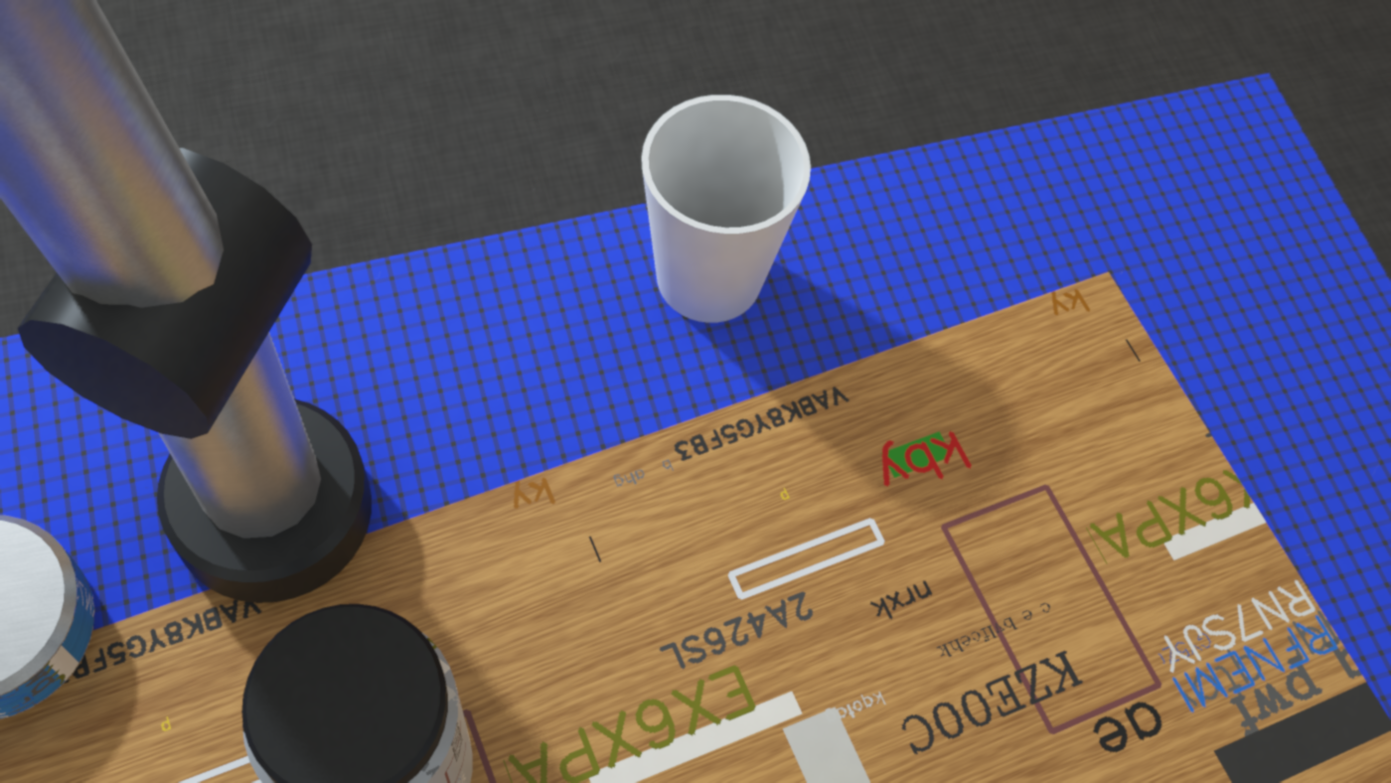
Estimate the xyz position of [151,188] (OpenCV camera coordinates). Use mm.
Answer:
(-164, -61, 448)

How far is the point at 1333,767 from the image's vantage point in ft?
2.21

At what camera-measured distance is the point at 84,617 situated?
2.127 ft

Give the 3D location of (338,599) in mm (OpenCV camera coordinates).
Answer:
(-163, 95, 678)

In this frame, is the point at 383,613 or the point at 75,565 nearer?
the point at 383,613

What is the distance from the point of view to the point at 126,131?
43.0 cm

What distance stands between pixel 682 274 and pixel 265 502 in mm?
222

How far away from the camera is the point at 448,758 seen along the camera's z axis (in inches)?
22.14

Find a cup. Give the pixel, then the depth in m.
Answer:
(721,187), 0.750 m

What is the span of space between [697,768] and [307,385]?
0.870 ft

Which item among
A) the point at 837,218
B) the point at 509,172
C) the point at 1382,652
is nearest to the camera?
the point at 1382,652

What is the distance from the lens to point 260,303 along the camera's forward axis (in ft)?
1.68

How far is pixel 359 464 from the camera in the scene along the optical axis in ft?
2.21

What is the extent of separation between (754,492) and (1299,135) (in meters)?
0.39

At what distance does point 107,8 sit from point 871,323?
1.23 metres

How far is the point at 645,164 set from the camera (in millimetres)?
680

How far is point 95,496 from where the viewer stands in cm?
69.4

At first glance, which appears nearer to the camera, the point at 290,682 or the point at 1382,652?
the point at 290,682
